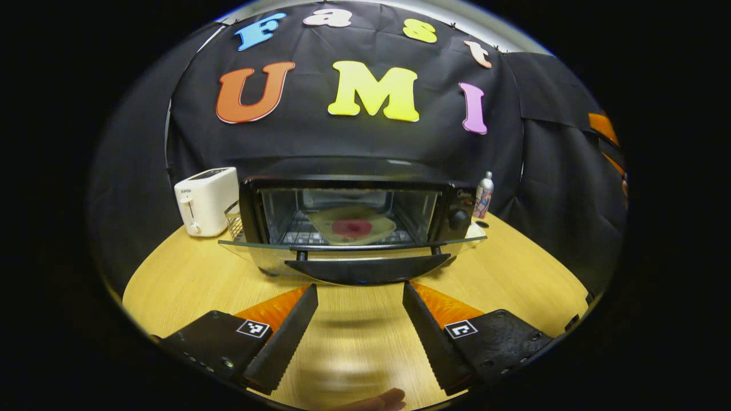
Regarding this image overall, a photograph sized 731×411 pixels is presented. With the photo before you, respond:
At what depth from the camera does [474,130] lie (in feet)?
1.92

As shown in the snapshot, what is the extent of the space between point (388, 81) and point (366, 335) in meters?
0.78

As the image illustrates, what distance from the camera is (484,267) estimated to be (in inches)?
12.06

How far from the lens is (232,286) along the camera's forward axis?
22.5 centimetres

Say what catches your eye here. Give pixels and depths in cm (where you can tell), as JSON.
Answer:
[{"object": "small bottle", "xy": [484, 195], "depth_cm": 49.1}, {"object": "white toaster", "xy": [207, 201], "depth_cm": 29.9}, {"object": "food", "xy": [352, 226]}, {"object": "table", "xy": [354, 337], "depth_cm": 17.8}]

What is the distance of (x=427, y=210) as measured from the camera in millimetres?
250

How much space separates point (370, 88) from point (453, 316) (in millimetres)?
692

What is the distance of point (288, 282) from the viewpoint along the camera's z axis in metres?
0.26

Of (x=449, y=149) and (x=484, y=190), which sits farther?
(x=449, y=149)

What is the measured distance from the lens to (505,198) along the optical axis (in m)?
0.70

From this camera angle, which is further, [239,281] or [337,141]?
[337,141]

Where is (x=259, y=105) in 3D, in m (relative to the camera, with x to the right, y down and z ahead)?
(-0.350, -0.400, 0.445)

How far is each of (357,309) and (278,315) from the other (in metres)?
0.17

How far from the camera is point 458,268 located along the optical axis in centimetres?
31.1

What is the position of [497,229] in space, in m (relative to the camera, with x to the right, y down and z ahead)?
(0.428, 0.073, 0.465)

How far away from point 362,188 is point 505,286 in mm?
343

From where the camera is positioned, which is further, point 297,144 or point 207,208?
point 297,144

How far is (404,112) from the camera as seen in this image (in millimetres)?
553
